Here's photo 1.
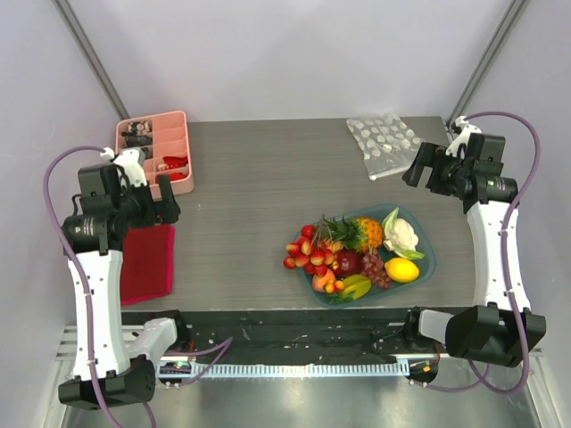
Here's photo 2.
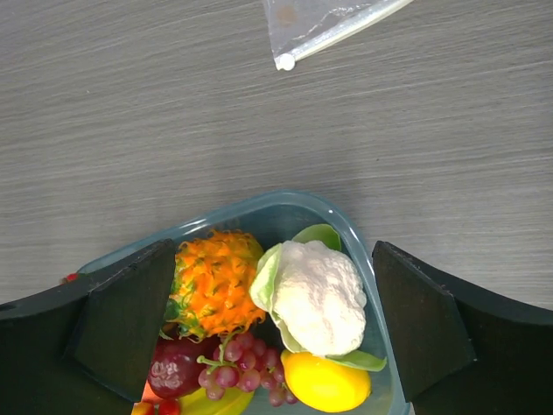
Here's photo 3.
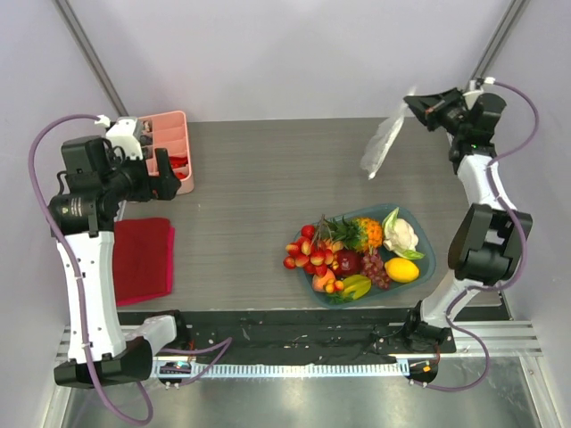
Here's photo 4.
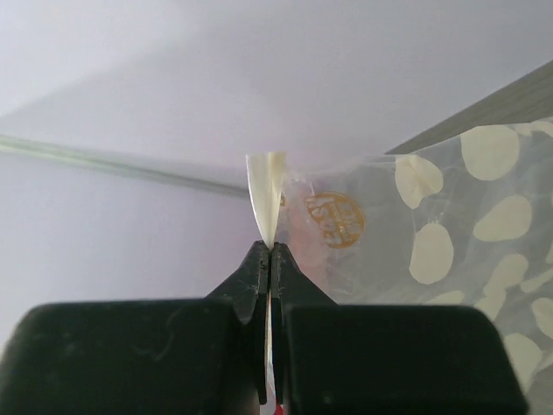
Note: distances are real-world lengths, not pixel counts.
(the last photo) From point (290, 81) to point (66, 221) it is 76.4 cm.
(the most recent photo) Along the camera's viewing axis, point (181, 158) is 84.2 cm out.
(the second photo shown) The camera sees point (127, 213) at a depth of 45.6 cm.
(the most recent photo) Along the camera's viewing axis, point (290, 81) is 47.7 cm out.
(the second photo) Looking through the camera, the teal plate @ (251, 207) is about 32.3 cm away.
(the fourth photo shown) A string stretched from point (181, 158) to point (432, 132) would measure 56.7 cm.
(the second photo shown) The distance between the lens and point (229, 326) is 31.7 cm.
